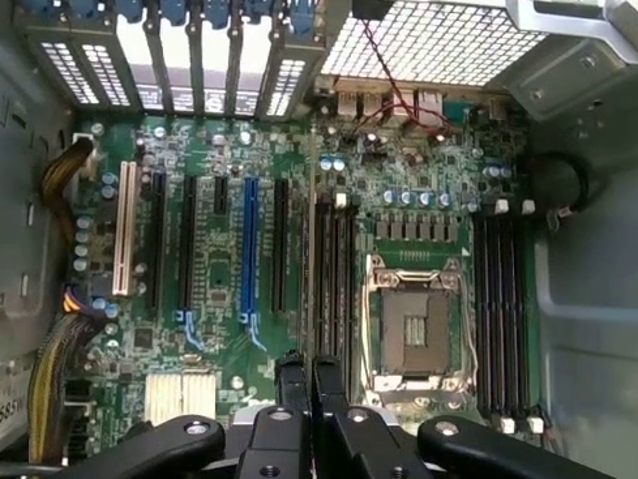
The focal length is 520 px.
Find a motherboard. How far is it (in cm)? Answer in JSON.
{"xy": [236, 244], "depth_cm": 34.8}
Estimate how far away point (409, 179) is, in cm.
36.7
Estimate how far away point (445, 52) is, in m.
0.293
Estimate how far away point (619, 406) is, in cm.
28.8
